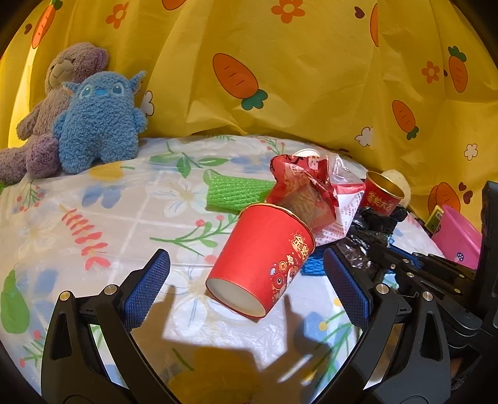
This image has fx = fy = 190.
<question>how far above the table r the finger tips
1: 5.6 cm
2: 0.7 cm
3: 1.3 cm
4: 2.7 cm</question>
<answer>1</answer>
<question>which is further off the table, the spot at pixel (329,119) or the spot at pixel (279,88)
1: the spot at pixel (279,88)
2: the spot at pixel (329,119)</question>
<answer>1</answer>
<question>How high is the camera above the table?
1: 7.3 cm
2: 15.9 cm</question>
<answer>2</answer>
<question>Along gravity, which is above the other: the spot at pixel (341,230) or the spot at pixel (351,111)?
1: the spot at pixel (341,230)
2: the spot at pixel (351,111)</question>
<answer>2</answer>
